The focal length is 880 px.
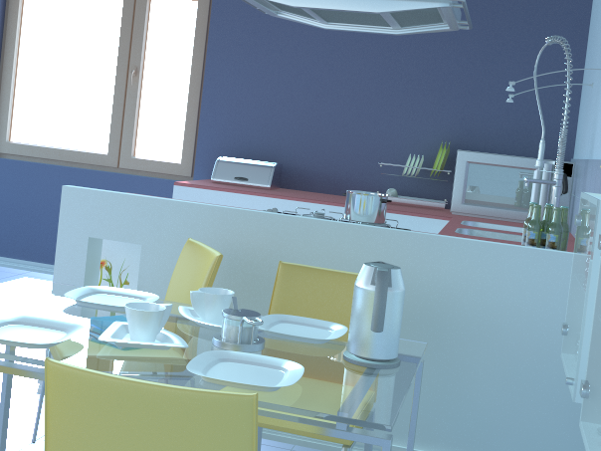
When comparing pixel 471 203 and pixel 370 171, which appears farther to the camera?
pixel 370 171

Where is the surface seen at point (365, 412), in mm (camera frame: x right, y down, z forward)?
(121, 347, 1670)

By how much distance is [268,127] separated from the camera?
539cm

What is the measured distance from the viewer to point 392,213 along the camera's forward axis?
465 centimetres

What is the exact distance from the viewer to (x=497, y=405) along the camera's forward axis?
9.89 feet

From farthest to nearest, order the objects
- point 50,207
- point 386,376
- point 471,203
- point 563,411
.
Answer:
point 50,207 → point 471,203 → point 563,411 → point 386,376

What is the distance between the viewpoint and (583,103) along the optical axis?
4.73 meters

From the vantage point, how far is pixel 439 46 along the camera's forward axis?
512 cm

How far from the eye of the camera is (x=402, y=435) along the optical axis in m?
3.10

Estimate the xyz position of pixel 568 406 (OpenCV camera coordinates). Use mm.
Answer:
(881, 593, 2961)

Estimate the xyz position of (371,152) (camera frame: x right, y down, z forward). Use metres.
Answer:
(0.42, -0.43, 5.25)

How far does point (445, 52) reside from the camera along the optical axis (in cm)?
511

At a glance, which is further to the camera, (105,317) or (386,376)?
(105,317)

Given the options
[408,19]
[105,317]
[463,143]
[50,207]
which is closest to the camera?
[105,317]

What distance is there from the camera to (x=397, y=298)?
200 centimetres

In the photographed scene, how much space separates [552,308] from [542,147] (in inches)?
51.6

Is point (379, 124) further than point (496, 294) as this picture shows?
Yes

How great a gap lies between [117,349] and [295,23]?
373 cm

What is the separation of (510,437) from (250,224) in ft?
3.75

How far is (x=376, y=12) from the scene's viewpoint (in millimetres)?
3027

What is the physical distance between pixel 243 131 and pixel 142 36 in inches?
36.4

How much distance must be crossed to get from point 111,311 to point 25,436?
94cm

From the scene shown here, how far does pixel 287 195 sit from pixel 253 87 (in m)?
0.91
